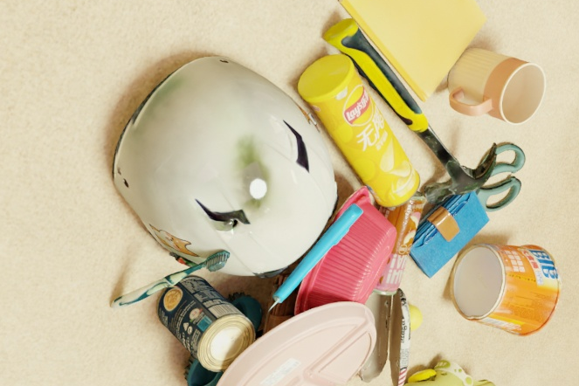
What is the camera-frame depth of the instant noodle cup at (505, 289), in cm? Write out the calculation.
Opposite edges: (449, 289), (560, 289)
True size parallel to the image plane ≈ 17.4 cm
Size in pixels = 560 - 449 = 111 px
Focal length ≈ 800 px
Depth = focal length * true size / size in pixels = 800 * 17.4 / 111 = 125.4 cm
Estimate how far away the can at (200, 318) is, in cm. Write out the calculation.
Opposite edges: (165, 289), (238, 356)
True size parallel to the image plane ≈ 11.7 cm
Size in pixels = sqrt((238 - 165)^2 + (356 - 289)^2) = 99 px
Depth = focal length * true size / size in pixels = 800 * 11.7 / 99 = 94.5 cm
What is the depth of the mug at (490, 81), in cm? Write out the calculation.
Opposite edges: (448, 73), (542, 100)
True size parallel to the image plane ≈ 13.1 cm
Size in pixels = sqrt((542 - 448)^2 + (100 - 73)^2) = 98 px
Depth = focal length * true size / size in pixels = 800 * 13.1 / 98 = 106.9 cm
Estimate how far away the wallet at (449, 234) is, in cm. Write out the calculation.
Opposite edges: (413, 260), (479, 197)
True size parallel to the image plane ≈ 13.5 cm
Size in pixels = sqrt((479 - 413)^2 + (260 - 197)^2) = 91 px
Depth = focal length * true size / size in pixels = 800 * 13.5 / 91 = 118.7 cm
